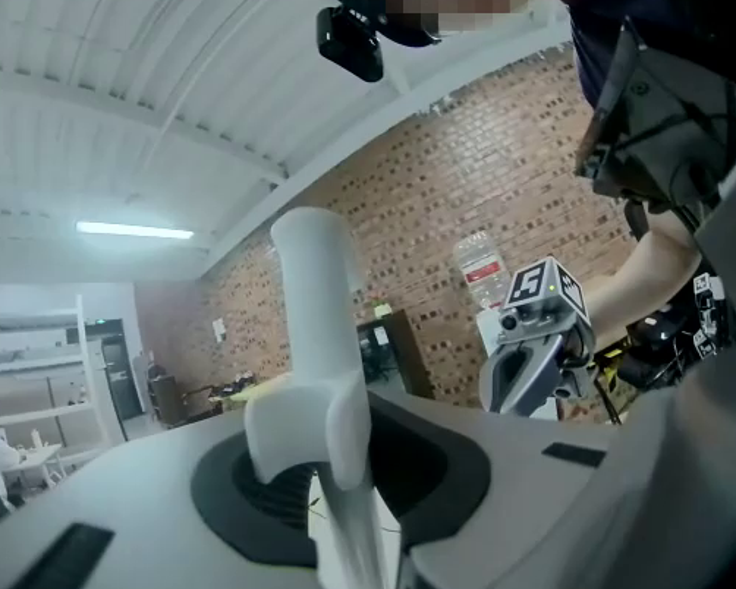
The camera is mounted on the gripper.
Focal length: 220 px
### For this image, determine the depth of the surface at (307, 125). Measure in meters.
Estimated at 1.719 meters.

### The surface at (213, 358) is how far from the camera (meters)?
The depth is 2.935 meters.

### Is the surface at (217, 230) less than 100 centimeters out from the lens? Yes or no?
No

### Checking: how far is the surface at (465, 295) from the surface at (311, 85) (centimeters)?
That's roughly 205.2 centimeters.

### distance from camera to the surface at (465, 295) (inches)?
Maybe 61.6 inches.

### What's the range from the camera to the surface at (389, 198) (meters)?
Approximately 1.709 meters.

